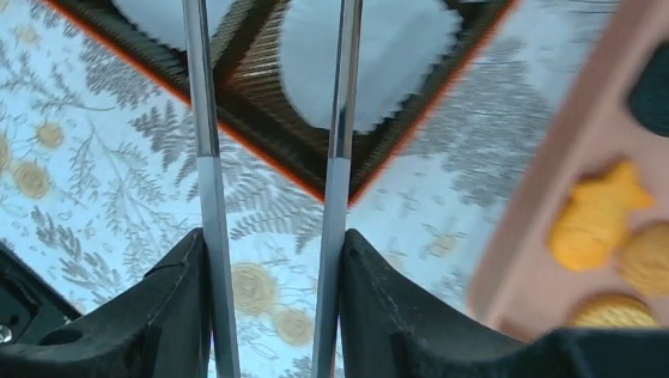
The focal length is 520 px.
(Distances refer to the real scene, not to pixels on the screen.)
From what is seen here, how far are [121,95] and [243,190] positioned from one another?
0.334 ft

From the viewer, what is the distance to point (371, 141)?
28.3 cm

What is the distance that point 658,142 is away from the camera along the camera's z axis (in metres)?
0.279

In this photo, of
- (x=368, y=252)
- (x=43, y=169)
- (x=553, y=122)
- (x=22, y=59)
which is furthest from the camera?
(x=43, y=169)

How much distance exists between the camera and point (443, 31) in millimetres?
271

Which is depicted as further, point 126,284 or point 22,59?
point 126,284

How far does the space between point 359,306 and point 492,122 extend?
0.229m

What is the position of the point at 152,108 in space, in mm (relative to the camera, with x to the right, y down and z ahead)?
(-119, -52, 324)

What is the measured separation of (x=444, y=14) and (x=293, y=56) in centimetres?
8.4

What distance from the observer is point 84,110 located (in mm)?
330

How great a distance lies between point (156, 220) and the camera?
34.8 centimetres

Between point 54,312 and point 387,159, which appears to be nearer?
point 387,159

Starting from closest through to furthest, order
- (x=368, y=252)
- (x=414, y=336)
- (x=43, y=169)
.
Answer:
1. (x=414, y=336)
2. (x=368, y=252)
3. (x=43, y=169)

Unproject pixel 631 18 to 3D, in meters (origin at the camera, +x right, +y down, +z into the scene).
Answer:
(0.142, -0.082, 0.260)

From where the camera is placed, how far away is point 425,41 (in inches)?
10.80

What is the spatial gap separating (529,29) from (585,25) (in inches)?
1.09

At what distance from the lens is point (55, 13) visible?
31.3 centimetres

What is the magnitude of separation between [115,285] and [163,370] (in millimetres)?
326

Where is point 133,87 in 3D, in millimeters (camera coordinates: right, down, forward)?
(-131, -66, 322)

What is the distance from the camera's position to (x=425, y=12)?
0.271 metres

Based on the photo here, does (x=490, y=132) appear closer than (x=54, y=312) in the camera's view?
Yes

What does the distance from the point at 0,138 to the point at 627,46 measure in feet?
1.268

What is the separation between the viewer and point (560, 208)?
0.920 feet
